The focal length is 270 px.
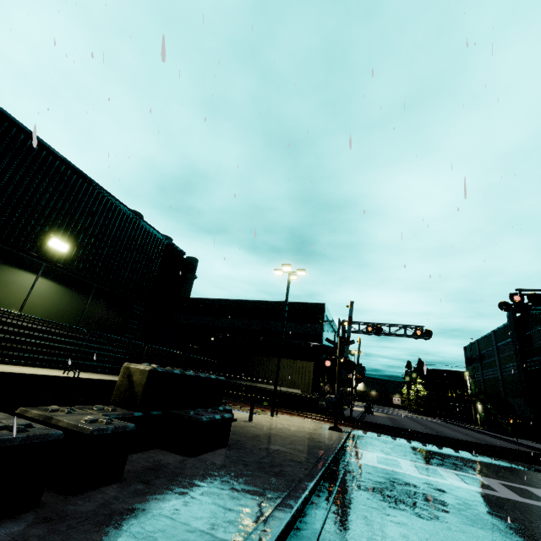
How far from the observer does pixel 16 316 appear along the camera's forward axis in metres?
6.36

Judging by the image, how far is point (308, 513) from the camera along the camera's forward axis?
496cm

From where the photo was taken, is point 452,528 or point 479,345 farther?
point 479,345

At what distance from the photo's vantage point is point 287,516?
420cm

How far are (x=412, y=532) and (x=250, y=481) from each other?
3.13 meters

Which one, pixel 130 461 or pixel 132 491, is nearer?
pixel 132 491

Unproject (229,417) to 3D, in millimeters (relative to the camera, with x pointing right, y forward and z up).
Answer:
(-1236, 8156, -4422)

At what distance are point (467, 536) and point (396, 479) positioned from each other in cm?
338

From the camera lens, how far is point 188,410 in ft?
24.2

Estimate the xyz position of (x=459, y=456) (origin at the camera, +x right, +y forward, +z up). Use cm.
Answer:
(1036, 1483, -1017)

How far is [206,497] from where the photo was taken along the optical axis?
449 centimetres

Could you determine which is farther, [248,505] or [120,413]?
[120,413]

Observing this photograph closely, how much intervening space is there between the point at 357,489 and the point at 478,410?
200 feet

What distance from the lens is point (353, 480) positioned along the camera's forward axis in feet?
24.8

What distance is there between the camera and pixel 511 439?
29.6 meters

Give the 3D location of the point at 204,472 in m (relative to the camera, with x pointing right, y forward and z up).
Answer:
(-1.37, 5.57, -4.17)

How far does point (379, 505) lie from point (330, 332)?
30572 millimetres

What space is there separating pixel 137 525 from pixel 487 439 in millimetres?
37767

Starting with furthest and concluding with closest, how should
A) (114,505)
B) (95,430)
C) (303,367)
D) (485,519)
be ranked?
(303,367) > (485,519) > (95,430) > (114,505)

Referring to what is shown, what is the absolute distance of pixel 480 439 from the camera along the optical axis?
28062mm

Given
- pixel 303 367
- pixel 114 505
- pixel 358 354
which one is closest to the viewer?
pixel 114 505

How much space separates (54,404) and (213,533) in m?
4.20

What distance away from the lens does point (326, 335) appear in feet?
107
